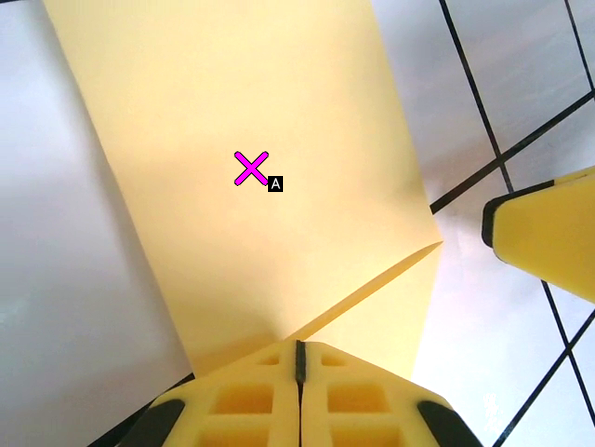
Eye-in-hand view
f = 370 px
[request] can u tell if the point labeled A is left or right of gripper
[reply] Left
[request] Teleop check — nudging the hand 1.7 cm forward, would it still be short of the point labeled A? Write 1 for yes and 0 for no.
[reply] 1
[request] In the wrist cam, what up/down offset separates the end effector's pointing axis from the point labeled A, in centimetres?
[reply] Up: 4.0 cm
